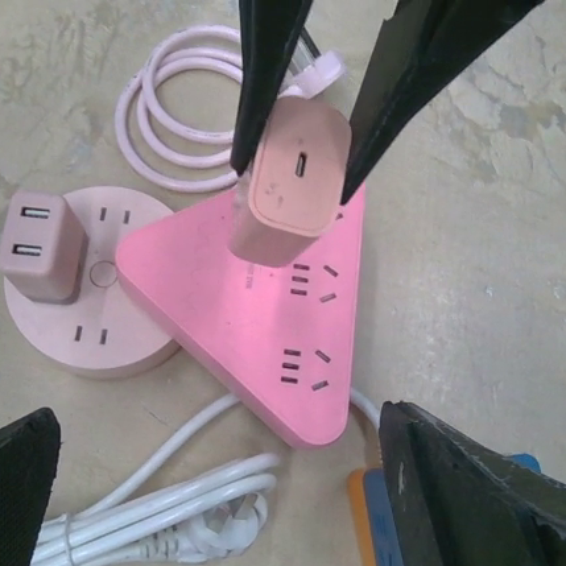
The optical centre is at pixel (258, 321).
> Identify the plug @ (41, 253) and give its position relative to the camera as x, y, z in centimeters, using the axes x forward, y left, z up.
(24.5, 9.4, 2.9)
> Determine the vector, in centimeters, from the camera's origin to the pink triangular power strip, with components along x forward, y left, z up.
(26.0, 0.0, 0.1)
